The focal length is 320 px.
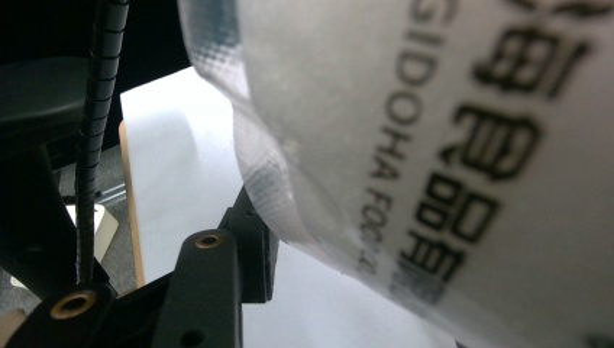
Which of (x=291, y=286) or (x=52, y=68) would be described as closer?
(x=291, y=286)

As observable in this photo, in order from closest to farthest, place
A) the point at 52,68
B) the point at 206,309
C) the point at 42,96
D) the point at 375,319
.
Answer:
the point at 206,309 → the point at 375,319 → the point at 42,96 → the point at 52,68

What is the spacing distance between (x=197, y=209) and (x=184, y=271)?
0.17 metres

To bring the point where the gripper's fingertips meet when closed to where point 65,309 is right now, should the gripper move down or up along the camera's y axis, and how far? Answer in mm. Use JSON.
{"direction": "down", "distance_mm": 21}

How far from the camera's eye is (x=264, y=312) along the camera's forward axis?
0.594 ft

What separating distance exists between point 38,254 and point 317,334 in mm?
271

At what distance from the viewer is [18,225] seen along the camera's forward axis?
0.837 ft

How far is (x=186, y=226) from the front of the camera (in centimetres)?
22.8

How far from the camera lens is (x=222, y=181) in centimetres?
24.9

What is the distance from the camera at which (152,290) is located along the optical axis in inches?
2.90

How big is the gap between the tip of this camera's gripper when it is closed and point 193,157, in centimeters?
19.2

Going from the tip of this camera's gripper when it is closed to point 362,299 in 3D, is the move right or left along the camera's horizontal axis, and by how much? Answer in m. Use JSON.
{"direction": "right", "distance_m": 0.023}

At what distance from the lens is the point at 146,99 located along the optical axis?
1.106 ft

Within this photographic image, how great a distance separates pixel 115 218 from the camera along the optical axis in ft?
3.56

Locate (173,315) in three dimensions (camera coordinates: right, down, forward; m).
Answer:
(-0.025, 0.026, 0.058)

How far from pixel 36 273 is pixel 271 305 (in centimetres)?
25.8

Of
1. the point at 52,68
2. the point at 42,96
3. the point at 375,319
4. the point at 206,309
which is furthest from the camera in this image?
the point at 52,68

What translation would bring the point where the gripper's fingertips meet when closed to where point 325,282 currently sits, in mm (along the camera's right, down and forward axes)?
(2, 57, 73)

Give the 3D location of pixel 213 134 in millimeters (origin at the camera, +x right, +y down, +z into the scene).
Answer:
(-84, -36, 285)

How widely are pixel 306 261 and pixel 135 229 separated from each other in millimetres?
133

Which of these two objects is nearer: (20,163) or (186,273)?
(186,273)

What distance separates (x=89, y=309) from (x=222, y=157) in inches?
8.16

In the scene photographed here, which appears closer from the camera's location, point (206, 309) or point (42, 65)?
point (206, 309)

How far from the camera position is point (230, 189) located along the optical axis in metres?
0.24

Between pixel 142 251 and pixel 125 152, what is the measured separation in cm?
11.6

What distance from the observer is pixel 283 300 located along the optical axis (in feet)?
0.60

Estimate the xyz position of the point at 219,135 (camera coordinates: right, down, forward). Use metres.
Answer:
(-0.078, -0.034, 0.283)
